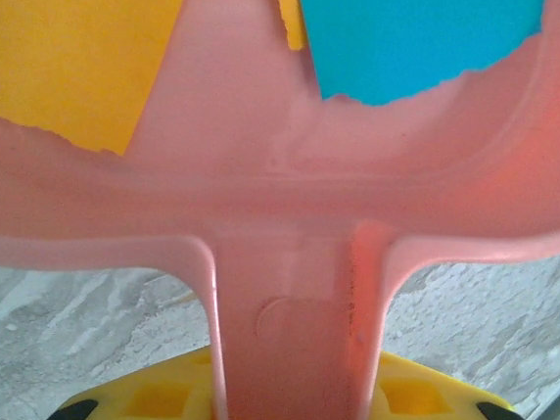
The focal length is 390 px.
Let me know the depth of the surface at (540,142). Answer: 3.0 inches
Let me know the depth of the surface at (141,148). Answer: 3.3 inches
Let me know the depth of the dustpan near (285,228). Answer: 2.4 inches
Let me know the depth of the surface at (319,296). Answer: 2.4 inches
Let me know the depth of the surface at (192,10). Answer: 3.2 inches
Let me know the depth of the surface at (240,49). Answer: 3.3 inches
